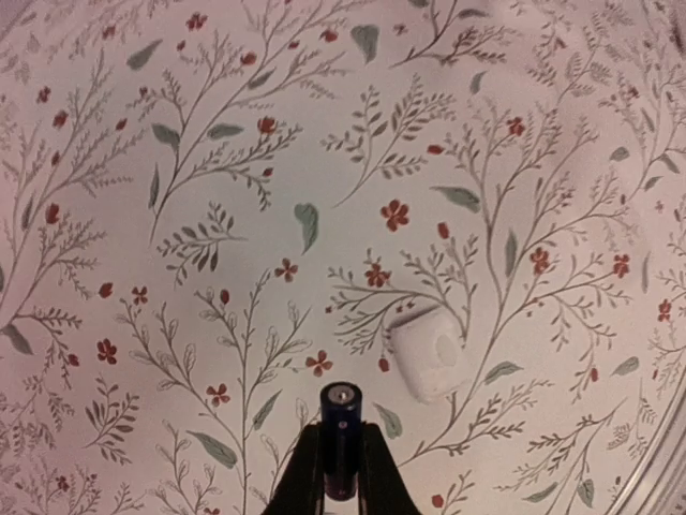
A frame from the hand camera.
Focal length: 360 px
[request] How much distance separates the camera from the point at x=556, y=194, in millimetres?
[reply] 208 mm
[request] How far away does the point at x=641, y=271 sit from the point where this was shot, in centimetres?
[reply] 20.4 cm
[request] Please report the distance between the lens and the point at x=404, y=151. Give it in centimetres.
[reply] 20.9 cm
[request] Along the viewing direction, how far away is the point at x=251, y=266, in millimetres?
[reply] 201 mm
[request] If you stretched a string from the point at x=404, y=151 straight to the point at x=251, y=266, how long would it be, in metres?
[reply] 0.111 m
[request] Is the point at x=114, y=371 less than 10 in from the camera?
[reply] Yes
